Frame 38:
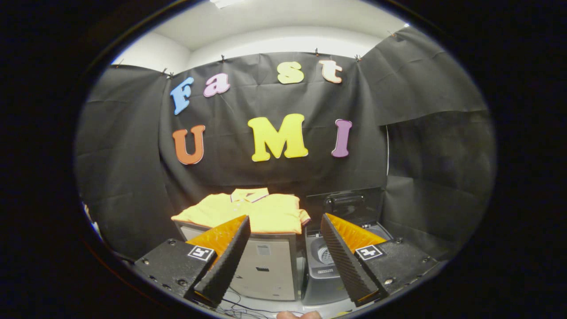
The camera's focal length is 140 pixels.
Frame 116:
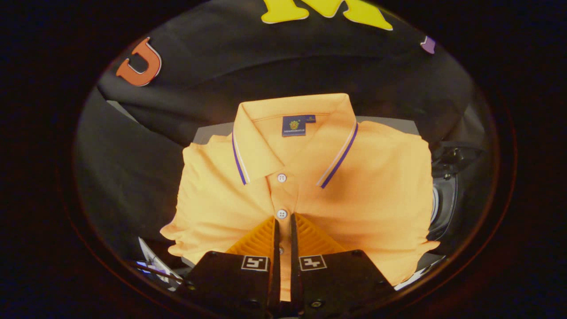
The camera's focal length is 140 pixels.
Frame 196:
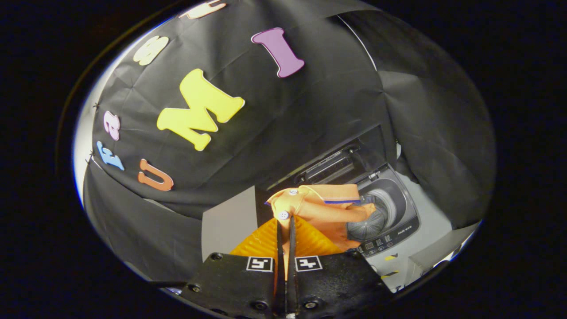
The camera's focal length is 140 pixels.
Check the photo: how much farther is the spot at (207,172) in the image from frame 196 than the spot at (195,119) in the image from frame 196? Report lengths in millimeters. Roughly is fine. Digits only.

250

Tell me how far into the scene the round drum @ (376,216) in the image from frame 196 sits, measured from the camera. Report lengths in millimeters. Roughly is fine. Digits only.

657

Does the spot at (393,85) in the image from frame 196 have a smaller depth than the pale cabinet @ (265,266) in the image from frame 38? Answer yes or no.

No

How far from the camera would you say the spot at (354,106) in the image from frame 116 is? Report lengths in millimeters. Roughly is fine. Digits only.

556

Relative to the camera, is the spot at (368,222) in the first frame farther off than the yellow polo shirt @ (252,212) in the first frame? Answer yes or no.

Yes

